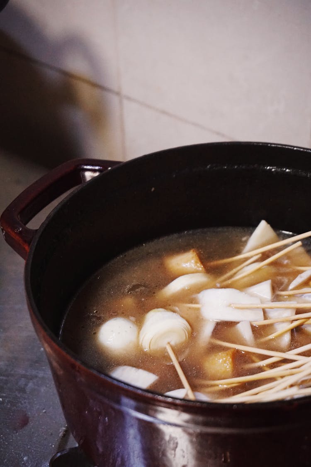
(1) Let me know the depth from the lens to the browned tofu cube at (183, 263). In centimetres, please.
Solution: Depth: 73 cm.
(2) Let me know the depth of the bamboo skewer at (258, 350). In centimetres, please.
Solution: Depth: 63 cm.
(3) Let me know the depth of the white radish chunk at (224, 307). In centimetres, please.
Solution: Depth: 67 cm.
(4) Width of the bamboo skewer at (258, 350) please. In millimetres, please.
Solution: It measures about 4 mm.
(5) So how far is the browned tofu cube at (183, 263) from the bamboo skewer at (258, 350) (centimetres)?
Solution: My estimate is 13 cm.
